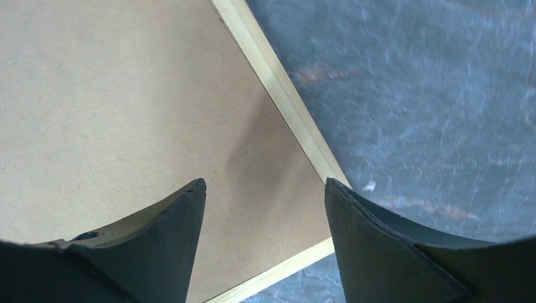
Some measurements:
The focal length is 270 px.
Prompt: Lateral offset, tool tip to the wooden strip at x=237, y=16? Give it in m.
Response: left 0.016 metres

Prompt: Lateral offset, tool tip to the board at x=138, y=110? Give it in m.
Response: left 0.079 metres

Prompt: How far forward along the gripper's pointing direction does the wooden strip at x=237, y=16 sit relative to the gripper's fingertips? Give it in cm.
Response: around 8.0 centimetres

